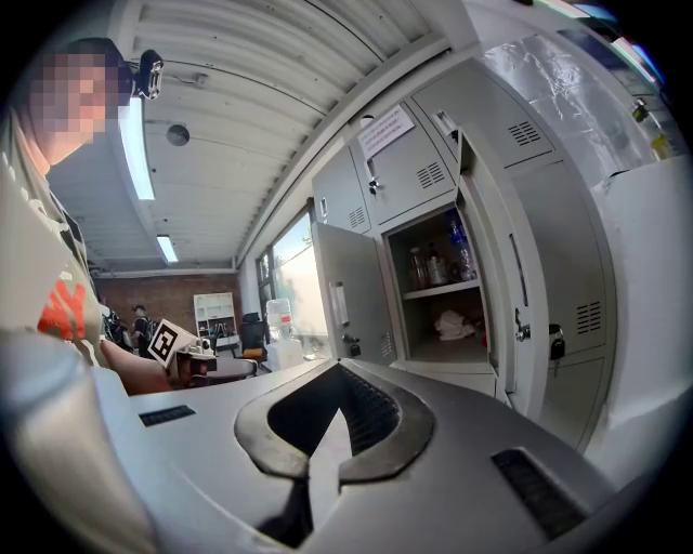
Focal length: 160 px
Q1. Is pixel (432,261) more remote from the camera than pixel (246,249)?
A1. No

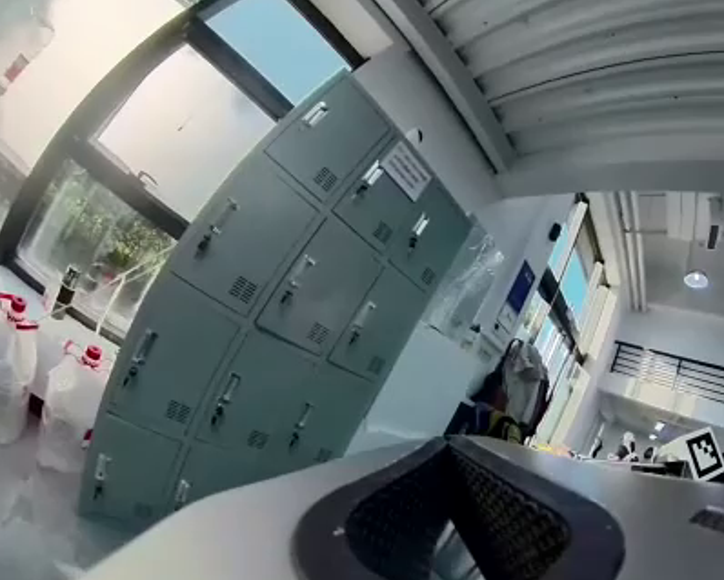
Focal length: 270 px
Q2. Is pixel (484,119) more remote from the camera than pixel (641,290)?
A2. No

